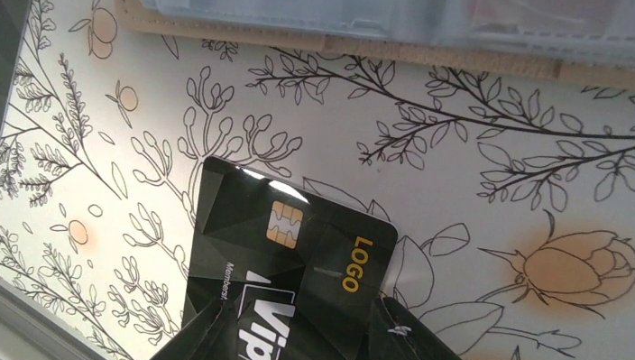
> If you measured from the camera, would the spot at pixel (9, 22) or the spot at pixel (623, 343) be closer?
Should be the spot at pixel (623, 343).
> Estimate depth: the spot at pixel (319, 152).
About 0.091m from the camera.
> Judge whether the spot at pixel (480, 121) lies more than 0.098m away from the camera.
nope
> camera to the spot at pixel (568, 328) distance pls
0.082m from the camera.
> Please estimate how far the spot at pixel (568, 328) lies from the spot at pixel (9, 22).
Approximately 0.171m.
